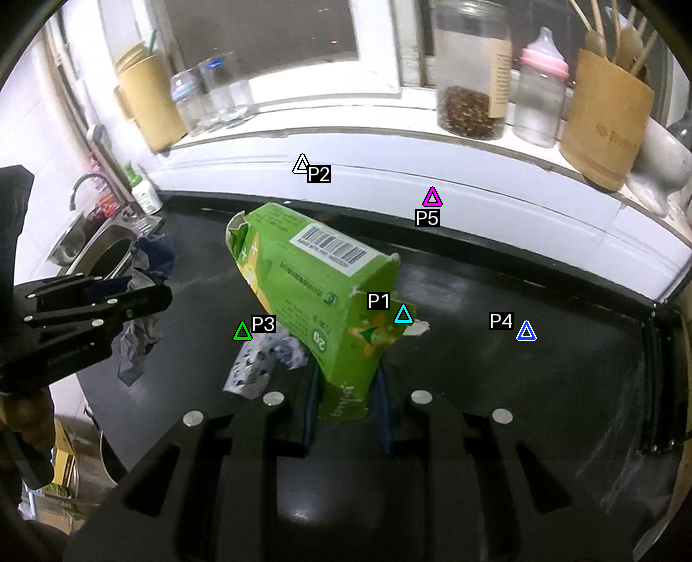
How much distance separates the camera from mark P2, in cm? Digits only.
36.2
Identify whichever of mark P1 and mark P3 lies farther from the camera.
mark P3
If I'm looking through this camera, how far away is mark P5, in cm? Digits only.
31.4
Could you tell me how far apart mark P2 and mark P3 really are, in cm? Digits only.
25.5
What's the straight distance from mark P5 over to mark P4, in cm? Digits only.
21.2
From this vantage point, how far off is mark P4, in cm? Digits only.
28.0
